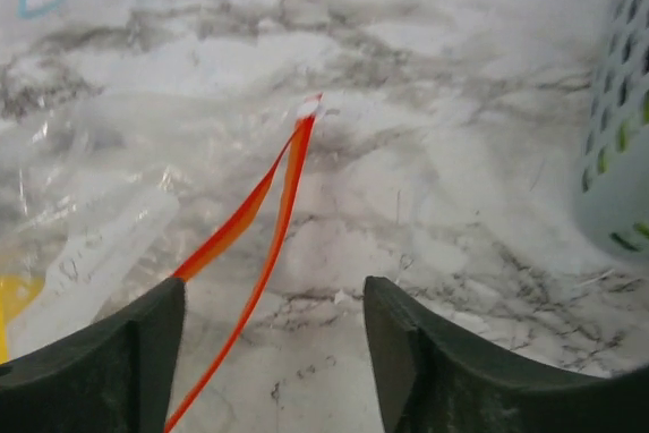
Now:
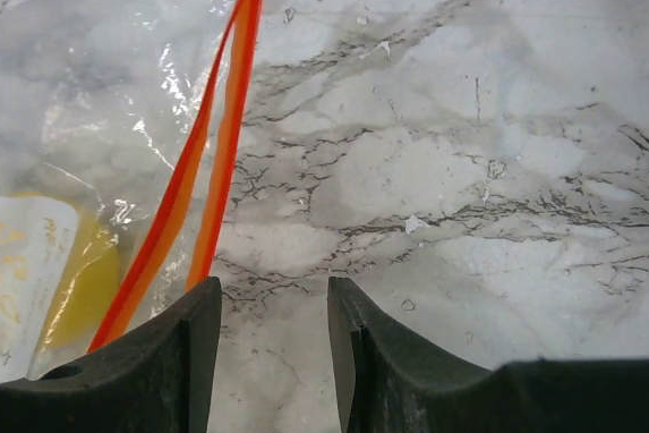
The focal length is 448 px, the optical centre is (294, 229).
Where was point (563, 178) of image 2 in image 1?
[452, 275]
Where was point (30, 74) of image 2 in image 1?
[28, 123]
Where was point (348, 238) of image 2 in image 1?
[288, 302]
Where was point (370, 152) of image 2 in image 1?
[314, 236]
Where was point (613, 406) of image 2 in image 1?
on the gripper
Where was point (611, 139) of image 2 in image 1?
[486, 251]
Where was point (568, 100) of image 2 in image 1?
[460, 218]
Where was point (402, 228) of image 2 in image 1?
[332, 299]
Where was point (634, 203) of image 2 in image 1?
[498, 299]
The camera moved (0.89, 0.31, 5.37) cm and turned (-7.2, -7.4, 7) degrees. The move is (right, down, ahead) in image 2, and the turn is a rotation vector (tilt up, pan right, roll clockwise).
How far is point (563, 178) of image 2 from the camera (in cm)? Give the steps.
Match in image 1: (452, 275)
Lens distortion: small
Without the rotation = (452, 275) rotated by (7.2, 7.4, -7) degrees = (521, 195)
Shift in x = 521 - 563 = -42 px
Pixels from centre = 521 - 294 = 227 px
Depth = (focal length × move right - pixels from centre × move ahead) / shift = (448 × 0.89 - 227 × 5.37) / (-42) = (398.72 - 1218.99) / (-42) = -820.27 / (-42) = 19.5 cm
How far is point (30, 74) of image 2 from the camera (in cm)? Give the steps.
Match in image 1: (28, 123)
Lens distortion: small
Without the rotation = (28, 123) rotated by (7.2, 7.4, -7) degrees = (80, 100)
Shift in x = 80 - 30 = 50 px
Pixels from centre = 80 - 294 = -214 px
Depth = (focal length × move right - pixels from centre × move ahead) / shift = (448 × 0.89 - (-214) × 5.37) / 50 = (398.72 - (-1149.18)) / 50 = 1547.9 / 50 = 31.0 cm
